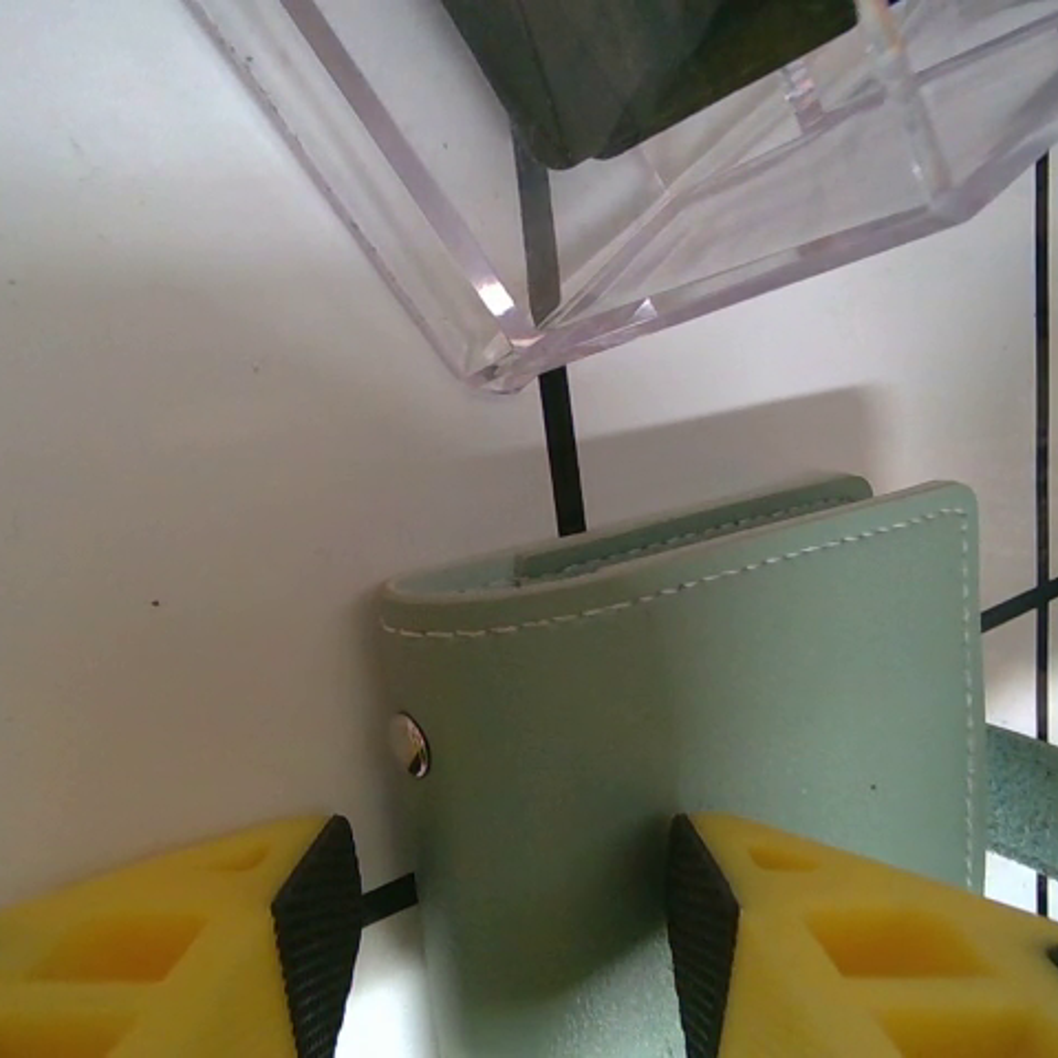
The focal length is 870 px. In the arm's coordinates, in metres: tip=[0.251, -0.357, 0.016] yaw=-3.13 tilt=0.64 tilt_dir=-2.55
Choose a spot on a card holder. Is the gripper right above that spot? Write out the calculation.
Card holder: pixel (721, 750)
Where the gripper would land: (509, 851)
Error right in the image: about 0.021 m
Error up in the image: about 0.010 m
Image right, in the arm's axes = (cos(yaw), sin(yaw)) = (cos(-3.13), sin(-3.13)) = (-1.000, -0.012)
Image up, in the arm's axes = (-sin(yaw), cos(yaw)) = (0.012, -1.000)
Move = error right * image right + error up * image up = 0.021 * (-1.000, -0.012) + 0.010 * (0.012, -1.000) = (-0.021, -0.010) m
New position = tip + move = (0.251, -0.357) + (-0.021, -0.010) = (0.230, -0.367) m
Distance to move = sqrt((-0.021)^2 + (-0.010)^2) = 0.023 m
Lined up (within 0.02 m)? 0.023 >= 0.02, so no
